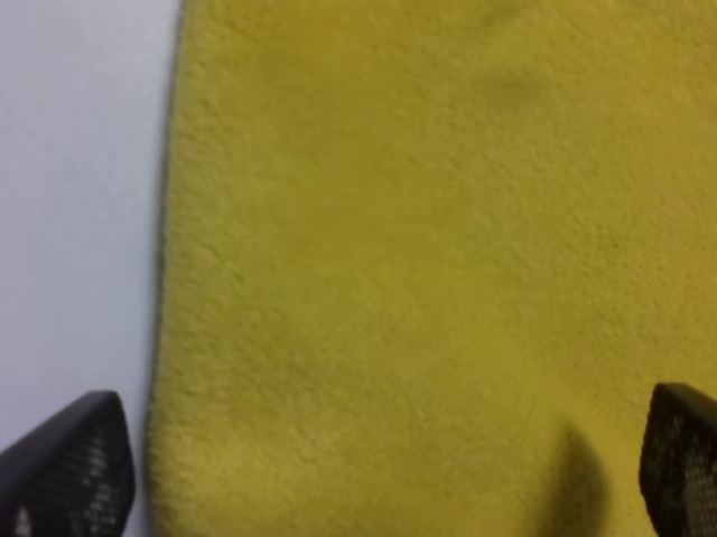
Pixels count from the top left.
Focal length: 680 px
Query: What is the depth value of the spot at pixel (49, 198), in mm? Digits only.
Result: 112
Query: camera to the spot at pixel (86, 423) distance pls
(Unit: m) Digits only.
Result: 0.098
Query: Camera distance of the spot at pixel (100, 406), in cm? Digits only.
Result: 10.2
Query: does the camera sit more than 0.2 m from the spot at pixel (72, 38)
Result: No.
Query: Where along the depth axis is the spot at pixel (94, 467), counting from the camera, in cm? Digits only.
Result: 9.9
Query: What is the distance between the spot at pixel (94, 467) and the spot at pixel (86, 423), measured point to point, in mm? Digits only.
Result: 7
